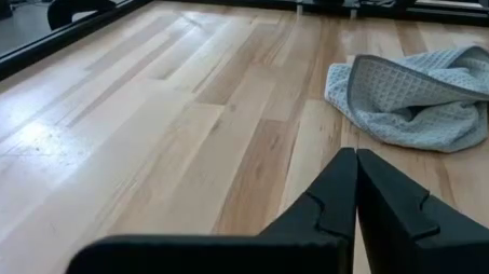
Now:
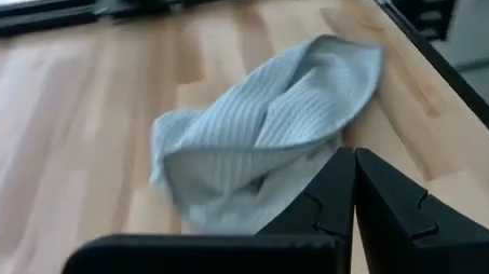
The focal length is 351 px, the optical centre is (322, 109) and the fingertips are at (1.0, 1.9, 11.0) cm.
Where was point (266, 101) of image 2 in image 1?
[426, 70]
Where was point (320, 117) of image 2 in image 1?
[473, 87]
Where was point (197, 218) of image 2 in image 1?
[361, 116]
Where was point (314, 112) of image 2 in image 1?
[468, 84]
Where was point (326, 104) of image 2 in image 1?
[479, 82]
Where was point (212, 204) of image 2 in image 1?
[374, 114]
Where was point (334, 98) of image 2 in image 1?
[484, 84]
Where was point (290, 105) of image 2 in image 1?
[448, 74]
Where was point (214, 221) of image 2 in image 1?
[374, 125]
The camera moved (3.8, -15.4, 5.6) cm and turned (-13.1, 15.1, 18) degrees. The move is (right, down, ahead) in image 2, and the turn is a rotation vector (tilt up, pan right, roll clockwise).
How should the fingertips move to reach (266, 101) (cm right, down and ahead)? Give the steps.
Match in image 1: (426, 70)
Lens distortion: small
With the camera's turn undone = (426, 70) rotated by (13.1, -15.1, -18) degrees = (305, -28)
Disparity in y = -28 − 101 = -129 px
Pixels from centre = -28 − 109 = -137 px
Depth = (focal length × move down − pixels from centre × move ahead) ÷ disparity = (351 × (-15.4) − (-137) × 5.6) ÷ (-129) = (-5405.4 − (-767.2)) ÷ (-129) = -4638.2 ÷ (-129) = 36.0 cm
Right of the camera = (x − centre x) × depth ÷ focal length = (266 − 322) × 36.0 ÷ 351 = -5.7 cm
Down from the camera = (y − centre y) × depth ÷ focal length = (101 − 109) × 36.0 ÷ 351 = -0.8 cm
Offset = (right, down, depth) − fingertips = (-5.7, -0.8, 36.0) − (1.0, 1.9, 11.0) = (-6.7, -2.7, 25.0) cm
Between the fingers? no
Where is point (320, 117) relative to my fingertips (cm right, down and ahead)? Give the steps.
Match in image 1: (473, 87)
Lens distortion: small
With the camera's turn undone = (473, 87) rotated by (13.1, -15.1, -18) degrees = (352, -22)
Disparity in y = -22 − 117 = -139 px
Pixels from centre = -22 − 109 = -131 px
Depth = (focal length × move down − pixels from centre × move ahead) ÷ disparity = (351 × (-15.4) − (-131) × 5.6) ÷ (-139) = (-5405.4 − (-733.6)) ÷ (-139) = -4671.8 ÷ (-139) = 33.6 cm
Right of the camera = (x − centre x) × depth ÷ focal length = (320 − 322) × 33.6 ÷ 351 = -0.2 cm
Down from the camera = (y − centre y) × depth ÷ focal length = (117 − 109) × 33.6 ÷ 351 = 0.8 cm
Offset = (right, down, depth) − fingertips = (-0.2, 0.8, 33.6) − (1.0, 1.9, 11.0) = (-1.2, -1.1, 22.6) cm
Between the fingers? no
